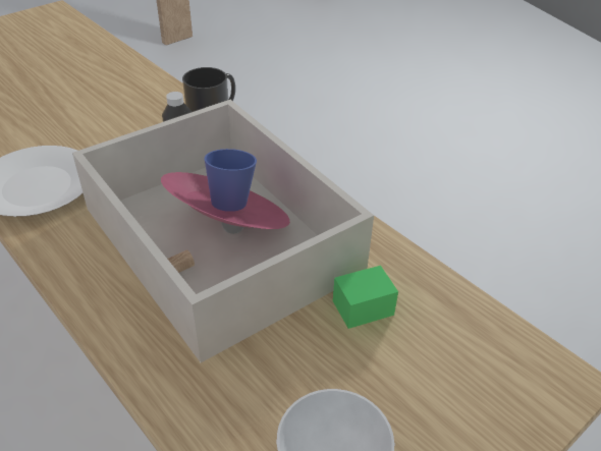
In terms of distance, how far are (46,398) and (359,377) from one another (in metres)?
0.995

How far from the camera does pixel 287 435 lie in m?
0.746

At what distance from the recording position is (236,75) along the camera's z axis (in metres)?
2.752

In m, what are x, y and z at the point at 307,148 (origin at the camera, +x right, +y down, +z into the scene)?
(0.025, -0.290, 2.343)

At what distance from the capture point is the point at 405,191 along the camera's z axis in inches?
84.87

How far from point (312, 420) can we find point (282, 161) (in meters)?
0.450

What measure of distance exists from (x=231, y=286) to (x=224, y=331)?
81mm

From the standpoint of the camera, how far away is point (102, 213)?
100.4 cm

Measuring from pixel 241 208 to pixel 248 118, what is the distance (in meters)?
0.191

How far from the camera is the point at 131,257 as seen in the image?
3.119 ft

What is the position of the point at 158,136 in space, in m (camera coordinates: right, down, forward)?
(-0.246, -0.154, 1.085)

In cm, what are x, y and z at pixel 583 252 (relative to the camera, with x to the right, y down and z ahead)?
(87.7, 8.5, 194.2)

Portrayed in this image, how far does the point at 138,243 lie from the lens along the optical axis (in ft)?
2.904

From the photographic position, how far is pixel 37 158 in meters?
1.187

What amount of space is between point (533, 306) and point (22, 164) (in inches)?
53.85

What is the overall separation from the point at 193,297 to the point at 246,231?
28.5cm

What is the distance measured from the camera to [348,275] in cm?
91.4

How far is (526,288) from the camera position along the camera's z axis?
5.983ft
